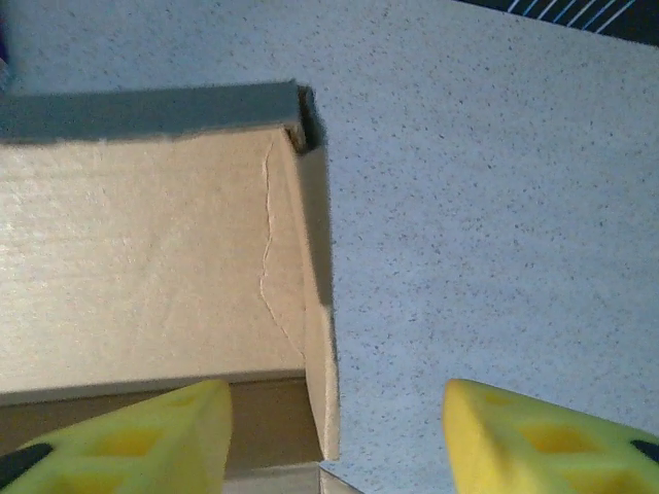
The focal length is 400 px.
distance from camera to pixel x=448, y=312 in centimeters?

37.9

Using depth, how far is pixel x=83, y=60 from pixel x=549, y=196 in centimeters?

46.7

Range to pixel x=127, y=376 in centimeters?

17.7

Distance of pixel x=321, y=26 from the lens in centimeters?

40.2

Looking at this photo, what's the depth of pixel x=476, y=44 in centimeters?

42.9

